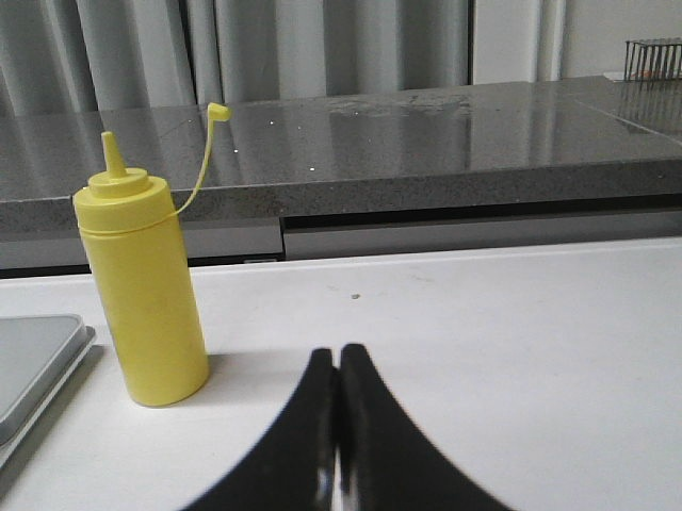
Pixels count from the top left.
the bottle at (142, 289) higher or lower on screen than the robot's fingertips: higher
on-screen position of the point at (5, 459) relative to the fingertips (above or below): below
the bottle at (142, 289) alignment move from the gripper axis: 136 millimeters left and 82 millimeters down
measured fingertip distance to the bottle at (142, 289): 273 millimeters
